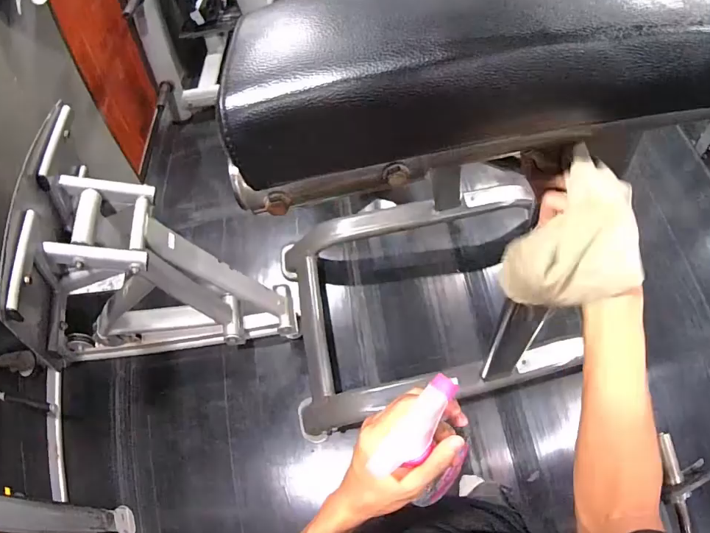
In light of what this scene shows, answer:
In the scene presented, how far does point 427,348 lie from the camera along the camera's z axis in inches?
59.18

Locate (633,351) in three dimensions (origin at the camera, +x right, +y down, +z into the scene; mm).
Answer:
(225, 78, 318)

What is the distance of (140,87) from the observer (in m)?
1.800

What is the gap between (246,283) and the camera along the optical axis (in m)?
1.270

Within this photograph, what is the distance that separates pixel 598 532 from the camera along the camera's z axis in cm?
31.8

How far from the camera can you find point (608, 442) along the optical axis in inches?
12.72

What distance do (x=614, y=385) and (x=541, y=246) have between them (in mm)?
136

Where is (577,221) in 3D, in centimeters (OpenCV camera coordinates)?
(16.5, -3.1, 30.6)

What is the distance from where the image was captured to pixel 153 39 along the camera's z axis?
1.707m

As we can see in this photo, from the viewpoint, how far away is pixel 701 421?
49.31 inches

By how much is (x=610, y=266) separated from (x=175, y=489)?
1549mm

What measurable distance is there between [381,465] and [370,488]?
2.8 centimetres

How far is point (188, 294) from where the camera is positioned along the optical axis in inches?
50.42

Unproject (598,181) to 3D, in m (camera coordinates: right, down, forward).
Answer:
(0.184, -0.062, 0.304)

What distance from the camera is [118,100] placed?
180.2 cm
